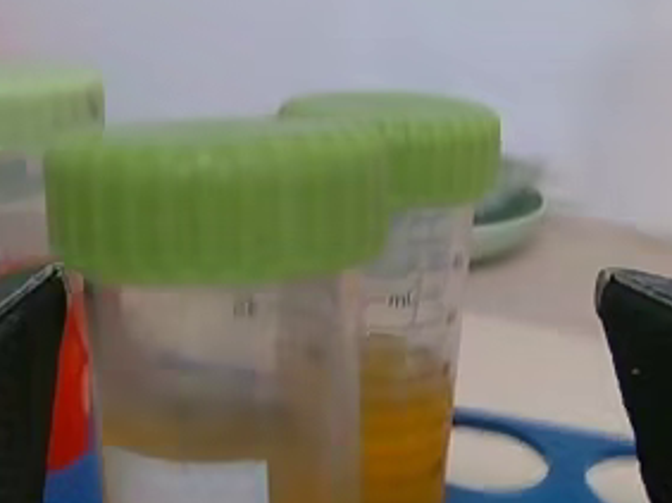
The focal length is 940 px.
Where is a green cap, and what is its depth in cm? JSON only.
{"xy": [198, 201], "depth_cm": 7.1}
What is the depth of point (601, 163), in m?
0.541
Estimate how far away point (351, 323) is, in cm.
8.5
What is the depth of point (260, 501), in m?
0.082
